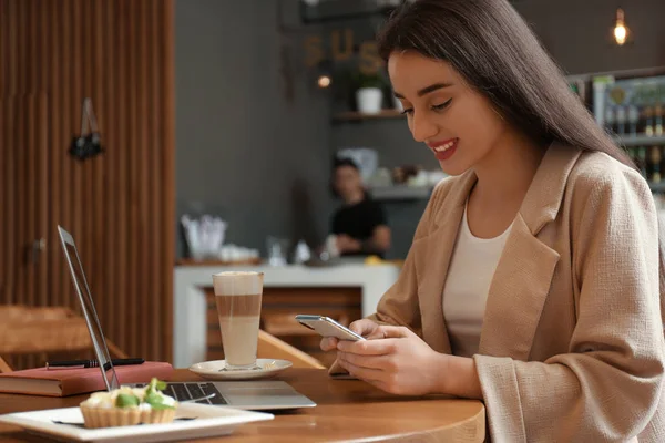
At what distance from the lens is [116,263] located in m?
5.75

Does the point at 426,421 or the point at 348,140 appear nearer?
the point at 426,421

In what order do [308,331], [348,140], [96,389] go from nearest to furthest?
[96,389] → [308,331] → [348,140]

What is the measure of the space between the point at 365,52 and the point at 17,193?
307 cm

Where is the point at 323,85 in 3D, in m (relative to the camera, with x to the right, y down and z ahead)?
(-0.08, -1.15, 7.82)

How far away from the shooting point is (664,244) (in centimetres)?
170

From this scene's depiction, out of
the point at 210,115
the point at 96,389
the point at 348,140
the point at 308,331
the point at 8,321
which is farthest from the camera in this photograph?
the point at 348,140

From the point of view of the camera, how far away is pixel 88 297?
4.53 feet

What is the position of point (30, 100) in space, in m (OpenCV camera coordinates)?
(-1.95, -0.78, 5.95)

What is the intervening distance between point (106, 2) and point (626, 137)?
12.6ft

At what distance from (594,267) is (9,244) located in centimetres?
510

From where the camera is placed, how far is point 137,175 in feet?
18.8

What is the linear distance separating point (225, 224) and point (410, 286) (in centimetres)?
443

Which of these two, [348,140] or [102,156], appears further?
[348,140]

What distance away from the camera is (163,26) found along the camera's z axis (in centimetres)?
572

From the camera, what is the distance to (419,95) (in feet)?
5.73

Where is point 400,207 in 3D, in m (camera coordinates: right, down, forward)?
(0.58, -0.12, 7.80)

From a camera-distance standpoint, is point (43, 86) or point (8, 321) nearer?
point (8, 321)

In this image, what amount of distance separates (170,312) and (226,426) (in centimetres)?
455

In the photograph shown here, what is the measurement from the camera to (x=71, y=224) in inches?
230

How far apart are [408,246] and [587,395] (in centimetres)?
630

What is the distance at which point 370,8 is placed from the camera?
301 inches

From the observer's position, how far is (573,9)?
7.38 metres
